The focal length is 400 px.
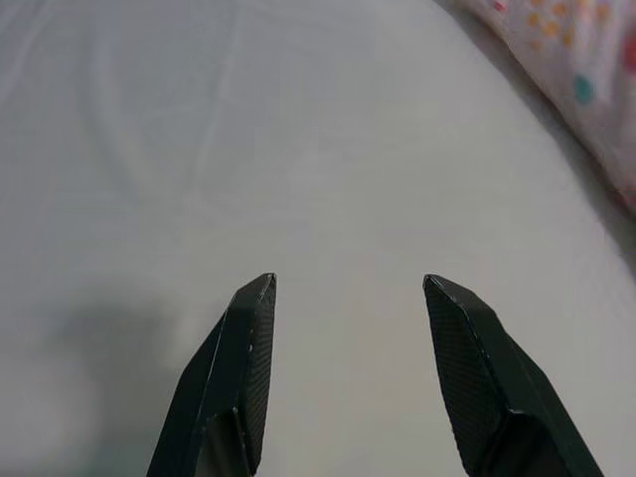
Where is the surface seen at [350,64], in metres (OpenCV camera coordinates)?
(0.035, -0.215, 0.503)

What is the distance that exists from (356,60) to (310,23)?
0.093 metres

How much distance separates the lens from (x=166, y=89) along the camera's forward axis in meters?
0.446

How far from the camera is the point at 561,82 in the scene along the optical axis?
16.60 inches

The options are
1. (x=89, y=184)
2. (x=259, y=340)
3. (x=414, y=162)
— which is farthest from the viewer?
(x=414, y=162)

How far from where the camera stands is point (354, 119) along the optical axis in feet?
1.479

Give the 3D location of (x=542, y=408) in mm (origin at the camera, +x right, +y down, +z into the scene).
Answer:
(36, 29, 66)

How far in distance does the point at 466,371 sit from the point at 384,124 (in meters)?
0.403

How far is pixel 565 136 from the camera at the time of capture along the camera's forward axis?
1.416 ft

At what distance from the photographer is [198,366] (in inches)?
2.96

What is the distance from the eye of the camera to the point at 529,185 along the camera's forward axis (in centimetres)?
42.6

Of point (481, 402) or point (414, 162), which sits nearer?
point (481, 402)

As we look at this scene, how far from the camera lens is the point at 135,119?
16.48 inches

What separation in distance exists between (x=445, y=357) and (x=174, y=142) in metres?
0.383

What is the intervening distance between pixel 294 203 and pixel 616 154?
307 millimetres

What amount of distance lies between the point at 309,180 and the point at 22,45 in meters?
0.381

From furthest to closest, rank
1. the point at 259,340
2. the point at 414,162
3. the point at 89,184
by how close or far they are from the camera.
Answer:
1. the point at 414,162
2. the point at 89,184
3. the point at 259,340

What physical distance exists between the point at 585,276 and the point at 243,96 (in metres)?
0.400

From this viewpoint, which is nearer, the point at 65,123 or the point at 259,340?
the point at 259,340

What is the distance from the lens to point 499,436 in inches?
2.70

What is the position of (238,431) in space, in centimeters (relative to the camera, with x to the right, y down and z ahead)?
(-1.5, 3.5, 7.0)

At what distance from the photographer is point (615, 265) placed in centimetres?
38.7

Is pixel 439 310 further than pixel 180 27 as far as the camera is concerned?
No
